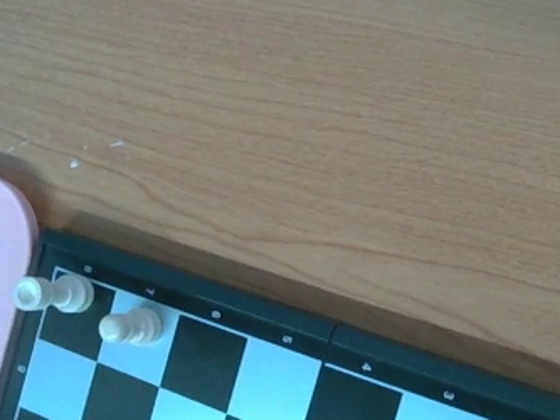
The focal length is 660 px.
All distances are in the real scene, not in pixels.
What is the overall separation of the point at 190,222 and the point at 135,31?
93 millimetres

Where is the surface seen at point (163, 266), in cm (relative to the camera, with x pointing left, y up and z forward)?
(4.9, -2.5, 29.0)

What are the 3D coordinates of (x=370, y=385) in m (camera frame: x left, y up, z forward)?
(-0.034, -0.066, 0.240)

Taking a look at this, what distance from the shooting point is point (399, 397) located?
236 mm

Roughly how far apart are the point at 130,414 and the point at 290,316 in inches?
3.22

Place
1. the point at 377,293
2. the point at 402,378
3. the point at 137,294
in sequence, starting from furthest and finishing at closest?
1. the point at 137,294
2. the point at 377,293
3. the point at 402,378

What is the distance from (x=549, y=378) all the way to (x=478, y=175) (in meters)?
0.081

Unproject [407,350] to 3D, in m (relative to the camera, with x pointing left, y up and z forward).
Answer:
(-0.047, -0.052, 0.239)

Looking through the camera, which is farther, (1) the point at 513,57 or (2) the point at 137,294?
(2) the point at 137,294

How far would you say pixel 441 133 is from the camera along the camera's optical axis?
256mm

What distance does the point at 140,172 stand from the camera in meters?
0.304

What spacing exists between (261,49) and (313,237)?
0.277 ft

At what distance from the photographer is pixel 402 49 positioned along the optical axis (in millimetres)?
265

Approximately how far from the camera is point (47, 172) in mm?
323

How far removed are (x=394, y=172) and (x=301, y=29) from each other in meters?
0.074

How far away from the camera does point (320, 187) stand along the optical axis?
10.73 inches

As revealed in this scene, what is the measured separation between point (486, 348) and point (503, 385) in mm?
20

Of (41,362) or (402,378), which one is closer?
(402,378)

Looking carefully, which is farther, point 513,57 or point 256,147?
point 256,147

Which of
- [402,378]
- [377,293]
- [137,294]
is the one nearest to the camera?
[402,378]

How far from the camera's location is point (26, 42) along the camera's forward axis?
33.5 cm

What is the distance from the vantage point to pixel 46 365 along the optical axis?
29.3 centimetres

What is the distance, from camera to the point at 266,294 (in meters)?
0.276
